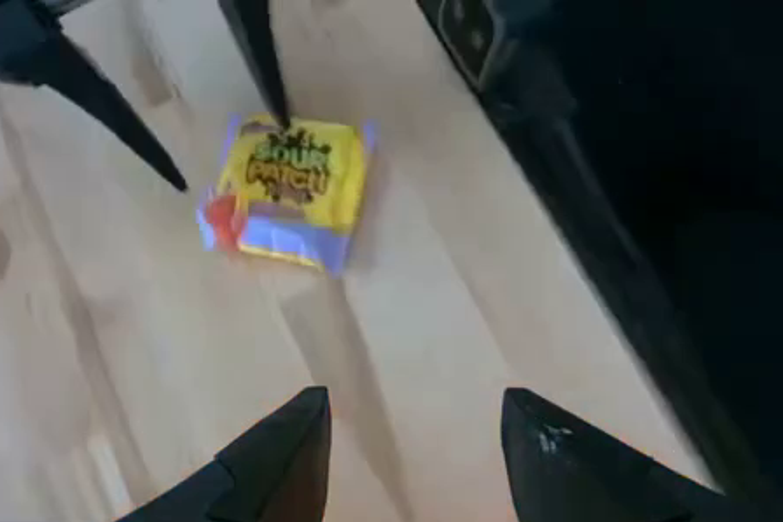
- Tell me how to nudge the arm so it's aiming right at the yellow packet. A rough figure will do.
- Left by 5 cm, up by 1 cm.
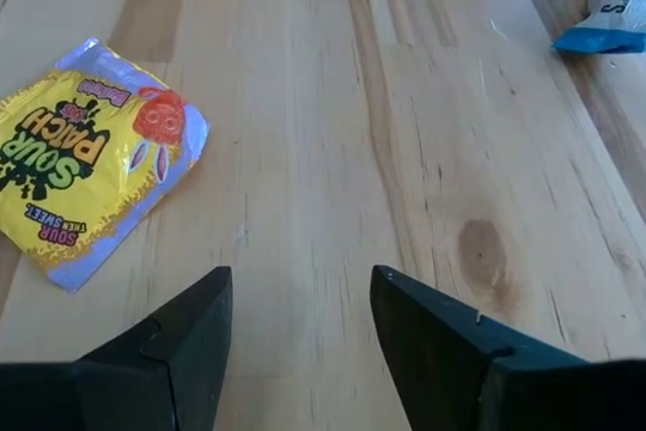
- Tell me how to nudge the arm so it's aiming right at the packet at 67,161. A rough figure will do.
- Left by 8 cm, up by 3 cm.
